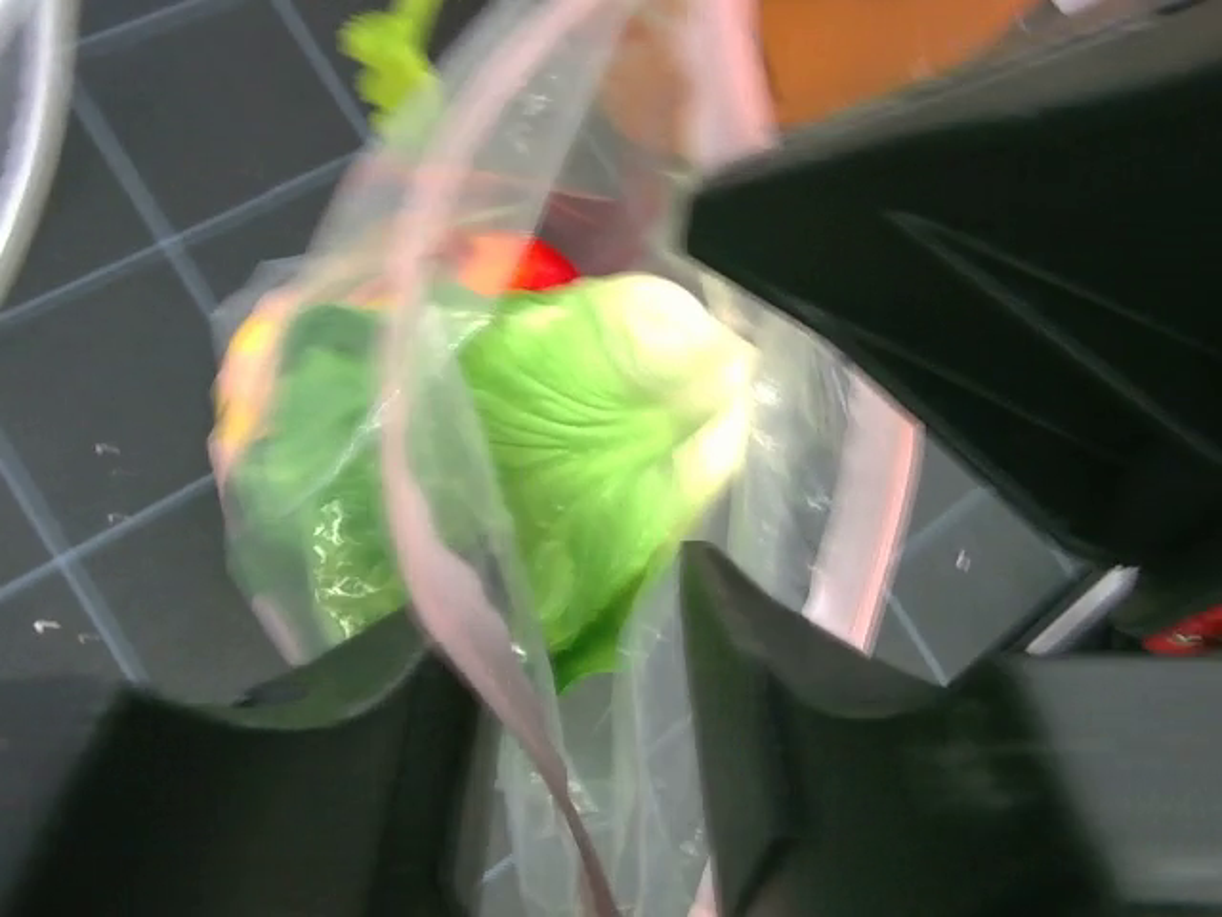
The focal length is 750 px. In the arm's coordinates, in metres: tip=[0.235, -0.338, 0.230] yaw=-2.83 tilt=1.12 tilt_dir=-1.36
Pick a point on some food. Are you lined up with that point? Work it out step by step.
Food: pixel (575, 423)
Going straight down, the gripper lands at: (507, 604)
Error right in the picture ≈ 0.002 m
Error up in the picture ≈ 0.037 m
Picture right, in the arm's axes = (cos(yaw), sin(yaw)) = (cos(-2.83), sin(-2.83)) = (-0.952, -0.307)
Picture up, in the arm's axes = (-sin(yaw), cos(yaw)) = (0.307, -0.952)
Move = error right × picture right + error up × picture up = 0.002 × (-0.952, -0.307) + 0.037 × (0.307, -0.952) = (0.009, -0.036) m
Target = tip + move = (0.235, -0.338) + (0.009, -0.036) = (0.244, -0.374) m
Distance to move = √(0.009² + (-0.036)²) = 0.037 m
Lined up (within 0.02 m)? 0.037 ≥ 0.02, so no
